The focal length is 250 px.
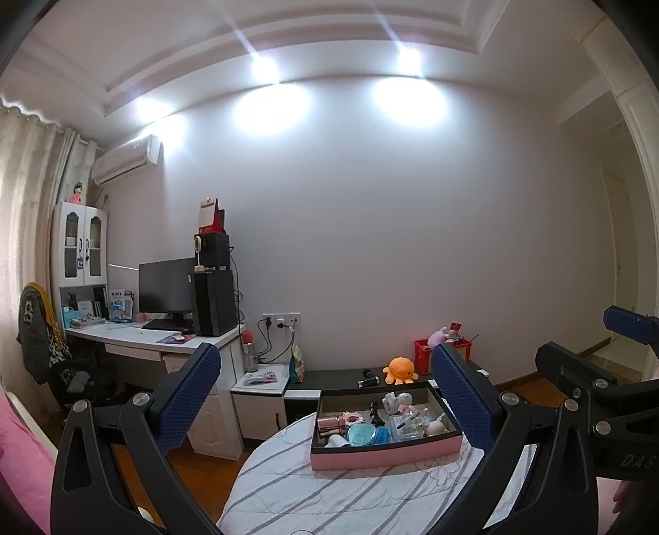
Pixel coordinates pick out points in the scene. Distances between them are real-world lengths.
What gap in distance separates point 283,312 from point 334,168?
99.6cm

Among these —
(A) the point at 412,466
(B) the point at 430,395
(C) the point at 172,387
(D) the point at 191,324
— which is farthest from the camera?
(D) the point at 191,324

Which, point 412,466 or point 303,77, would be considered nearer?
point 412,466

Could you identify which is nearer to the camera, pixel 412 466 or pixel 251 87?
pixel 412 466

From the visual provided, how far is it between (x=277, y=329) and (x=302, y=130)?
4.480ft

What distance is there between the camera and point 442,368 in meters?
0.094

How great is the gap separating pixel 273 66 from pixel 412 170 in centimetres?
129.1

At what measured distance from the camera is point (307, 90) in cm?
158.8

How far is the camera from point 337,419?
1.404ft

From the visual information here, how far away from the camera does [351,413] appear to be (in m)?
0.505

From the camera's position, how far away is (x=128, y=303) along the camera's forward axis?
163.3cm

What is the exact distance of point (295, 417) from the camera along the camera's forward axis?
1216 millimetres

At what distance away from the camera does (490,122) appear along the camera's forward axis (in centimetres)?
149.7

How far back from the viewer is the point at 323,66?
1.454m

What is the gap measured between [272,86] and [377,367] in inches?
87.60

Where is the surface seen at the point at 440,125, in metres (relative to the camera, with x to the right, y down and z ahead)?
(0.880, -1.091, 1.528)

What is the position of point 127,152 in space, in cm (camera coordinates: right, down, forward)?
(-168.5, -102.3, 151.8)
